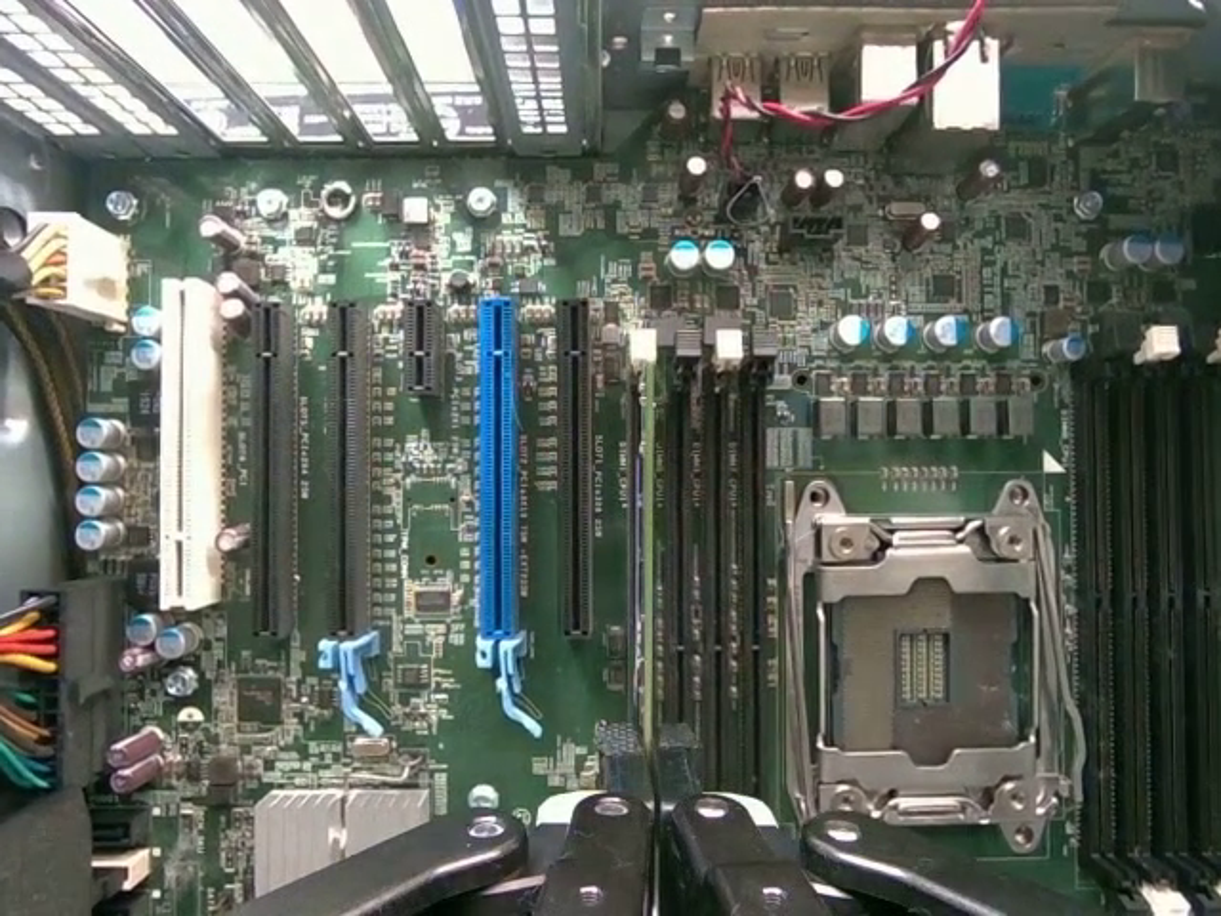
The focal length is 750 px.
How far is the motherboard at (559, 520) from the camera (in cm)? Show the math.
Physical size ≈ 30.2 cm
Edge pixels: (88, 531), (1185, 507)
Size in the image = sqrt((1185 - 88)^2 + (531 - 507)^2) = 1097 px
Depth = focal length * physical size / size in the image = 750 * 30.2 / 1097 = 20.6 cm
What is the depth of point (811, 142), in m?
0.211
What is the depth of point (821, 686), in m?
0.205
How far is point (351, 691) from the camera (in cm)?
19.5
